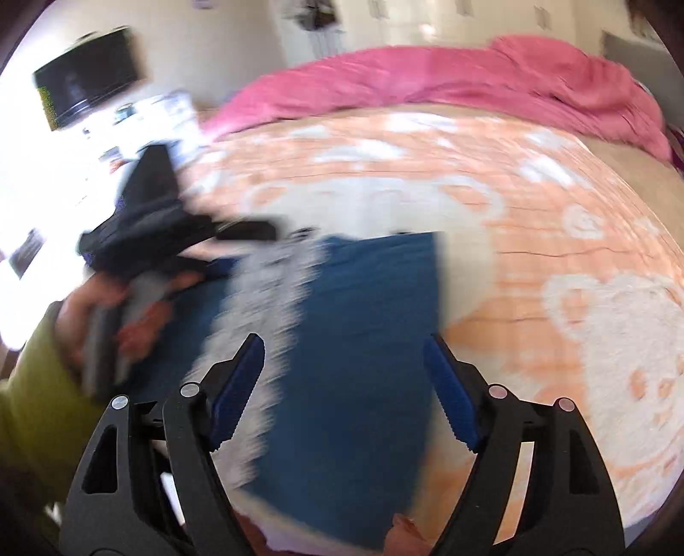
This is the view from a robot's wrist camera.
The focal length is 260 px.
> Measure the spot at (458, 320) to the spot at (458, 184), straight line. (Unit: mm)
From the spot at (458, 320) to the spot at (458, 184) it is 204 millimetres.
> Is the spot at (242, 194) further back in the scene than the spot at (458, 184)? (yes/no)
Yes.
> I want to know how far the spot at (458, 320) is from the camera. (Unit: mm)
Looking through the camera, the spot at (458, 320) is about 184 millimetres away.
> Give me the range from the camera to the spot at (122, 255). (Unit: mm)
The spot at (122, 255) sits 129 millimetres from the camera.
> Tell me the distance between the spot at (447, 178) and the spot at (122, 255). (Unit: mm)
The segment joining the spot at (447, 178) and the spot at (122, 255) has a length of 365 millimetres.
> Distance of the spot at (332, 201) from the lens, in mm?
Relative to the camera, the spot at (332, 201) sits at a depth of 335 millimetres.
